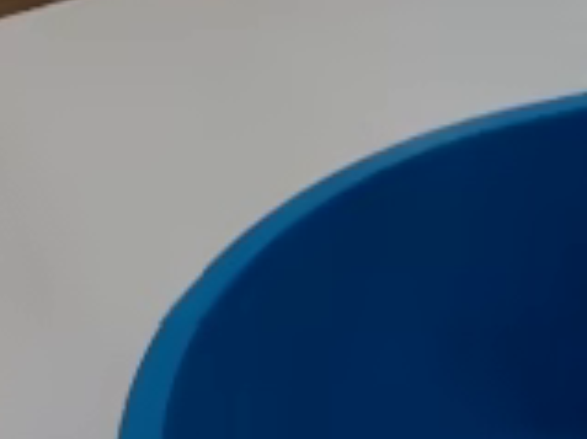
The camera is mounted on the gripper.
I need the actual distance from the surface at x=46, y=105 to the surface at x=537, y=142, not the on-screen one.
Answer: approximately 14.0in
Is it the case that the surface at x=492, y=263 lies farther from the camera than the surface at x=186, y=23? Yes or no?
Answer: no
Please report the distance between the lens and the surface at x=537, y=429.
Answer: approximately 9.8in
Between the surface at x=537, y=142 and the surface at x=53, y=326, what's closest to the camera?
Answer: the surface at x=537, y=142
Estimate the camera's range to the surface at x=46, y=105.
Answer: approximately 21.2in
How far does the camera sit from the surface at x=404, y=101?
Answer: approximately 18.8in
